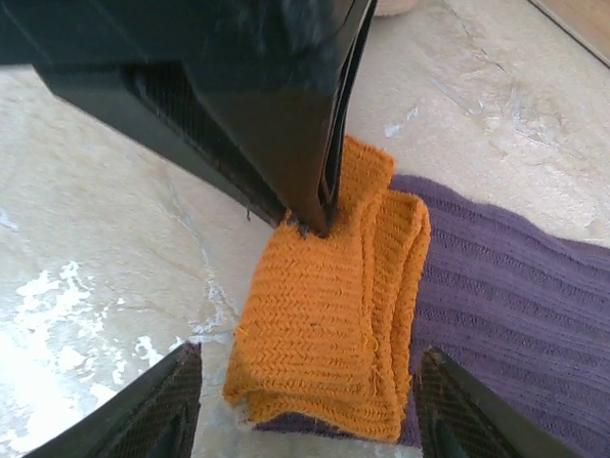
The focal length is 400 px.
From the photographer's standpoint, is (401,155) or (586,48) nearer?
(401,155)

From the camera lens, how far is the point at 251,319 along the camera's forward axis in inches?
4.19

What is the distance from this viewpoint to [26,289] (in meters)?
0.12

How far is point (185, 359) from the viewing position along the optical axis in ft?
0.28

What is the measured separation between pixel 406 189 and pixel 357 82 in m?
0.05

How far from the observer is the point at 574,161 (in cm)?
16.5

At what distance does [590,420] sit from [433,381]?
3.79 inches

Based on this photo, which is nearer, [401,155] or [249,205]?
[249,205]

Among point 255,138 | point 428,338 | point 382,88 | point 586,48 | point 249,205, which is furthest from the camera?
point 586,48

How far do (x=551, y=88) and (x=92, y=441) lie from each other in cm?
20.2

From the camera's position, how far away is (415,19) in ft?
0.56

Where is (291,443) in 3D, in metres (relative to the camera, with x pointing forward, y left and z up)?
(0.122, 0.004, -0.065)

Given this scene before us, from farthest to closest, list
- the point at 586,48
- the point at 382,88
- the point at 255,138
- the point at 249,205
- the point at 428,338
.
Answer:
the point at 586,48 → the point at 382,88 → the point at 428,338 → the point at 249,205 → the point at 255,138

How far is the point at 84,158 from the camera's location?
0.444ft

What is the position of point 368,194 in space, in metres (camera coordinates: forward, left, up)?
(0.125, -0.020, 0.011)

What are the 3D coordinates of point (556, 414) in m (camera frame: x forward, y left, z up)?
(0.136, -0.086, -0.063)

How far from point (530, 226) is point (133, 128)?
144 millimetres

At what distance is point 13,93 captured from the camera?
13.7 centimetres

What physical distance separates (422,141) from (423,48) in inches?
1.72

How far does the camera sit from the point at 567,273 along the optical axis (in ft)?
0.50

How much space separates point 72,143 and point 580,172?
7.66 inches

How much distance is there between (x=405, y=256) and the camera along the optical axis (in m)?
0.12
